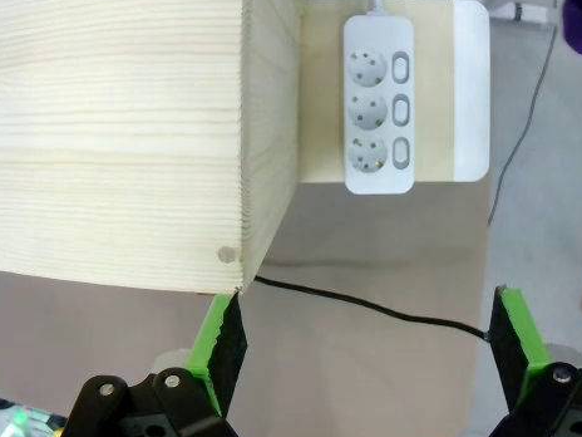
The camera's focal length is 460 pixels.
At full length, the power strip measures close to 0.183 m.
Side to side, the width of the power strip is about 0.068 m.
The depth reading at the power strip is 0.426 m.
